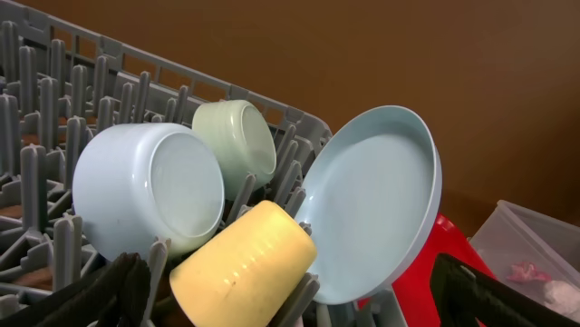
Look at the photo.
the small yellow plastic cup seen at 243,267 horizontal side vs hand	left
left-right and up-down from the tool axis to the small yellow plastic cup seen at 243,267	left by 29 mm, then down by 68 mm
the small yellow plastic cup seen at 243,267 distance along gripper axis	67 mm
